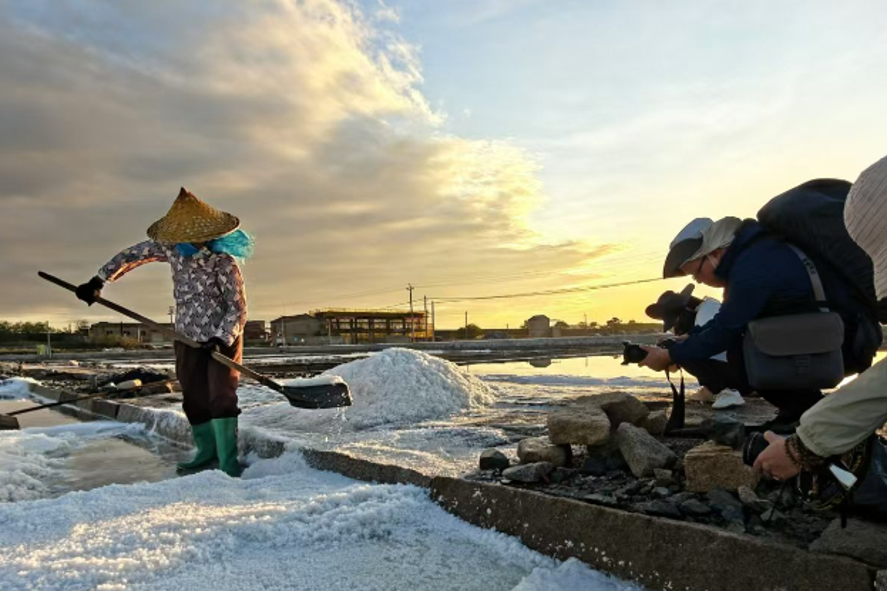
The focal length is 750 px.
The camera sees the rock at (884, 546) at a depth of 140 centimeters.
